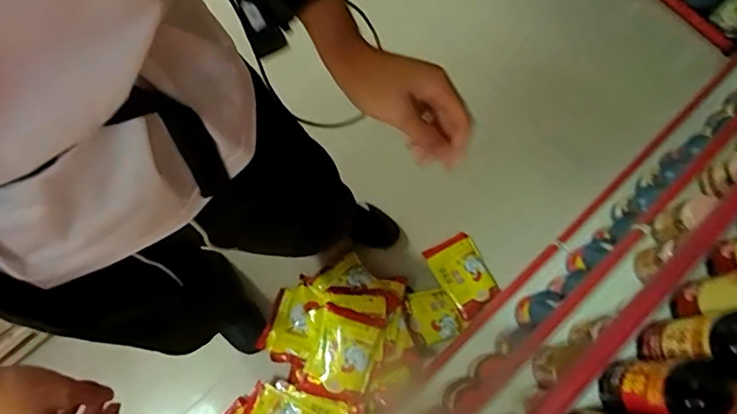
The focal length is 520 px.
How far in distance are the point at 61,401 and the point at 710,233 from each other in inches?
31.72

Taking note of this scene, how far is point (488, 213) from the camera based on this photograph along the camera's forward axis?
2.164 metres

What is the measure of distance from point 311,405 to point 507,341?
0.492m

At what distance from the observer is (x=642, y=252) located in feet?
3.047

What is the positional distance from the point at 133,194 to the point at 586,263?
40.46 inches

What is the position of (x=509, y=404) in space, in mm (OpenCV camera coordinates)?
(241, 337, 882)

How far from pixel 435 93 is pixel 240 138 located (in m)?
0.197

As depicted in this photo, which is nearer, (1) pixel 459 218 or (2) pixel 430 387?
(2) pixel 430 387

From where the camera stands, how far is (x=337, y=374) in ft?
3.905

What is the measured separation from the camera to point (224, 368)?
4.359 feet

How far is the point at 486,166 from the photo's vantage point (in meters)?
2.237

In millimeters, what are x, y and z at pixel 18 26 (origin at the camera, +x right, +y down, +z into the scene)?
(-177, -92, 262)

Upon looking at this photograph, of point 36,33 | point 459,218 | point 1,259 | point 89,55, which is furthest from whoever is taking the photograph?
point 459,218

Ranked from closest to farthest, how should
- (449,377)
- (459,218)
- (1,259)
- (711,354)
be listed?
1. (1,259)
2. (711,354)
3. (449,377)
4. (459,218)

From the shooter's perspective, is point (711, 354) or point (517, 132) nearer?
point (711, 354)

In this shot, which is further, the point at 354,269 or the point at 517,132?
the point at 517,132

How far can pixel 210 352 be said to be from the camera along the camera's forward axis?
1.348m

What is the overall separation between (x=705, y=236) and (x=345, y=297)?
30.57 inches

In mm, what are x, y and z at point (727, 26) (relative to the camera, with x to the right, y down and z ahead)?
(1151, -581, 1656)

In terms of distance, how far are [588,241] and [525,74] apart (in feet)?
4.330

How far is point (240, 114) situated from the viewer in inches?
20.15

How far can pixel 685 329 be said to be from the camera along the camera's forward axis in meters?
0.523

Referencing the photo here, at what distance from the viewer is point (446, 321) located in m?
1.362
